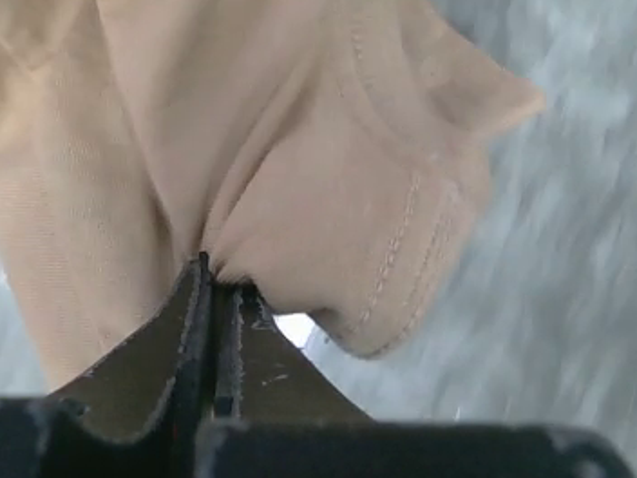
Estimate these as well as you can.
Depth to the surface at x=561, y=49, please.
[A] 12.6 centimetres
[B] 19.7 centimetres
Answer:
[B] 19.7 centimetres
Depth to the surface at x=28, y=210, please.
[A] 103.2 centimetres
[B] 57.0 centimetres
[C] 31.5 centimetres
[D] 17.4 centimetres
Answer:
[D] 17.4 centimetres
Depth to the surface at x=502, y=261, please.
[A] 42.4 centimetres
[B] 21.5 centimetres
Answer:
[B] 21.5 centimetres
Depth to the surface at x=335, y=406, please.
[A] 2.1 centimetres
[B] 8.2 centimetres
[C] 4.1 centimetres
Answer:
[B] 8.2 centimetres
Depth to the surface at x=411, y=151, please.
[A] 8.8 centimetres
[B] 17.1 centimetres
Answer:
[B] 17.1 centimetres
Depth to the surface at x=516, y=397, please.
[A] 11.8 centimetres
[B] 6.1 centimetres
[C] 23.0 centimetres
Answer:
[C] 23.0 centimetres
